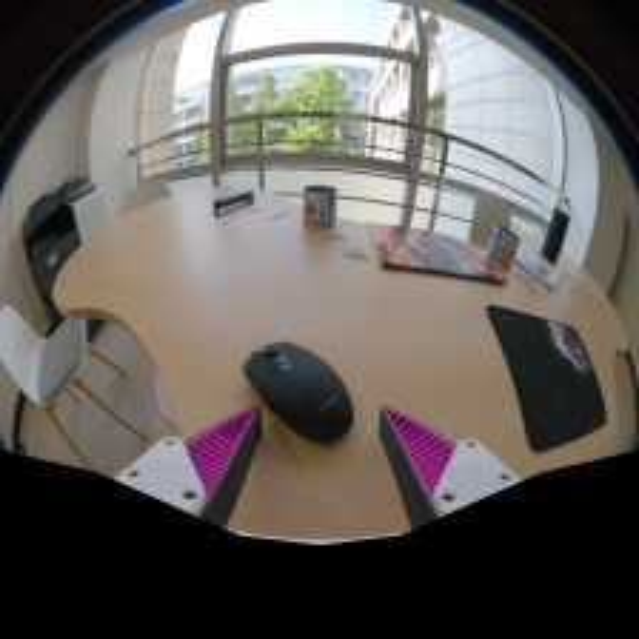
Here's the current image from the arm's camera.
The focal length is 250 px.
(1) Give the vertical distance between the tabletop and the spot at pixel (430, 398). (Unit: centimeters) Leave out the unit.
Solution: 0.0
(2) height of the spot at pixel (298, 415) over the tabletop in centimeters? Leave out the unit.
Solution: 2.8
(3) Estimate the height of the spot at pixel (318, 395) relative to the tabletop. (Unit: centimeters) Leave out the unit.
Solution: 3.6
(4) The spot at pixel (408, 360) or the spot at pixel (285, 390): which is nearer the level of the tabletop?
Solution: spot at pixel (408, 360)
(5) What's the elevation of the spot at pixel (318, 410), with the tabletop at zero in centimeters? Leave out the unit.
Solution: 3.2
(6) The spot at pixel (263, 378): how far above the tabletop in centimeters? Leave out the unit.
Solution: 2.8
